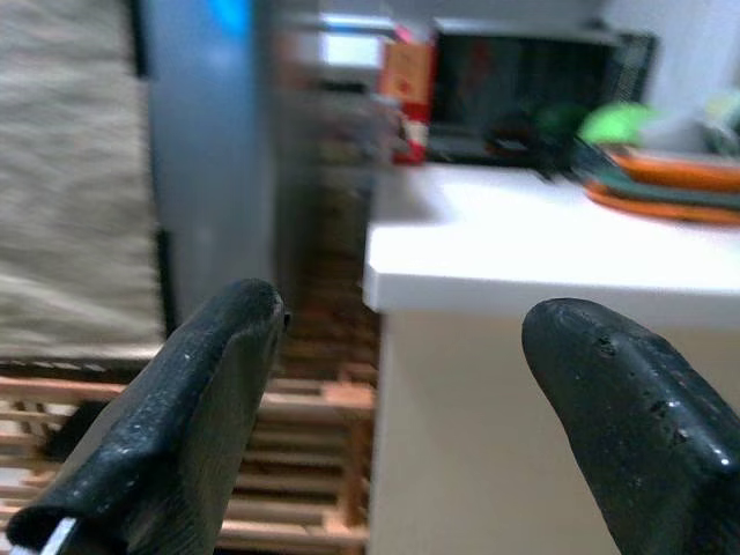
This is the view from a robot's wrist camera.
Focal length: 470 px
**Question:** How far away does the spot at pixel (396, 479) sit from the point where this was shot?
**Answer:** About 47.2 cm.

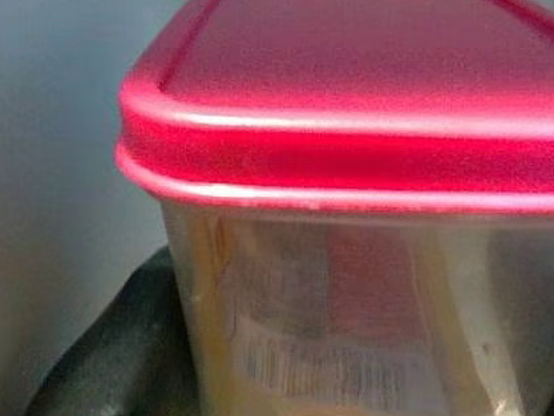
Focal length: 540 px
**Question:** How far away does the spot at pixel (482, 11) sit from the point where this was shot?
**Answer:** About 9.3 cm.

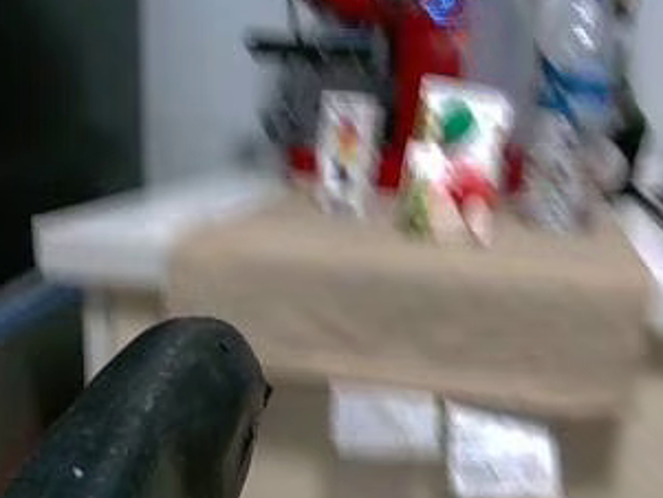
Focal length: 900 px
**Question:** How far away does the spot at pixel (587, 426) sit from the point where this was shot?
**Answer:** About 58.8 cm.

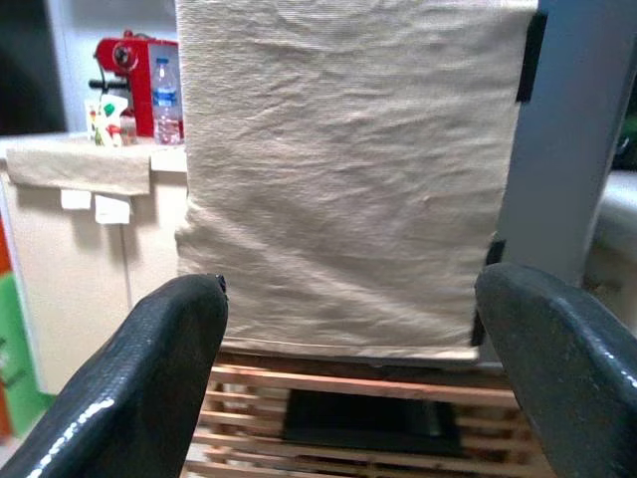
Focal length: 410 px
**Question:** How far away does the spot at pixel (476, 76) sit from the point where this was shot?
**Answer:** About 34.7 cm.

